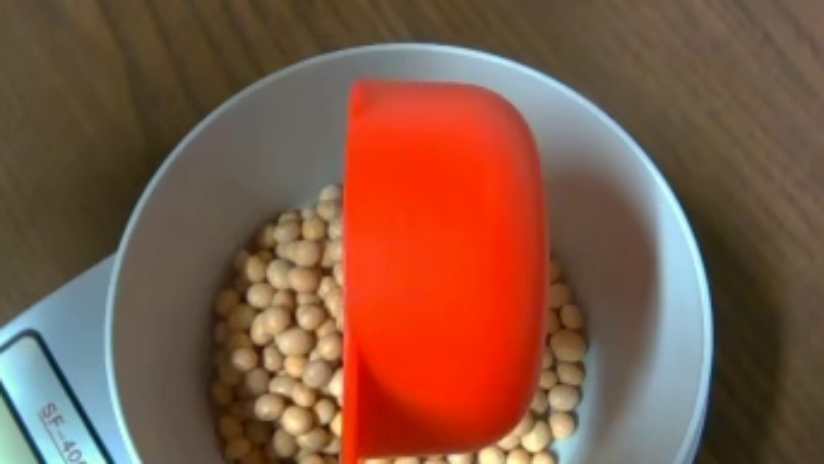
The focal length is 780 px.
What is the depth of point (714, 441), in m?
0.226
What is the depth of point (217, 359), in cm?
19.3
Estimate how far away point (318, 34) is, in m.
0.267
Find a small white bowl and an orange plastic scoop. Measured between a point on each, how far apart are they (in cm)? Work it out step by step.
Small white bowl: pixel (248, 167), depth ≈ 18.2 cm
Orange plastic scoop: pixel (448, 253), depth ≈ 10.0 cm
Gap in the image plane ≈ 4.5 cm
Depth gap = 18.2 - 10.0 = 8.2 cm
Straight-line distance = √(gap in the image plane² + depth gap²) = √(4.5² + 8.2²) = 9.4 cm
